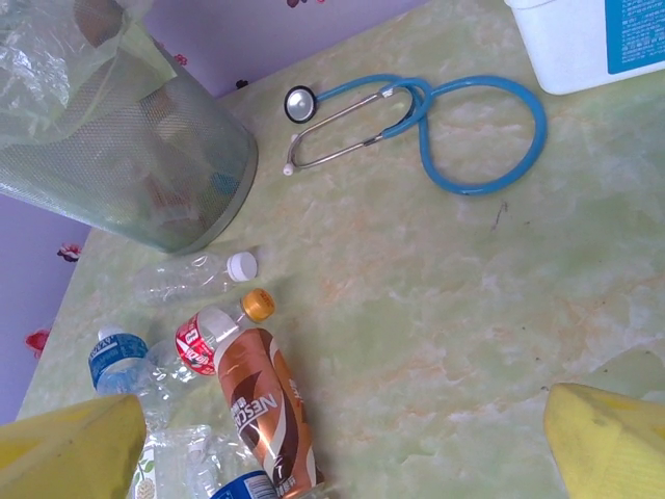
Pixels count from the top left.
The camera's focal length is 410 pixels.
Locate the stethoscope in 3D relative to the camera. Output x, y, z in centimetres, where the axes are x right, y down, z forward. -4.2, -18.4, 50.7
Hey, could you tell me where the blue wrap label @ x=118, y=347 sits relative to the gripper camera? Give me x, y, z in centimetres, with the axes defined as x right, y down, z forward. -24.8, 11.2, 46.1
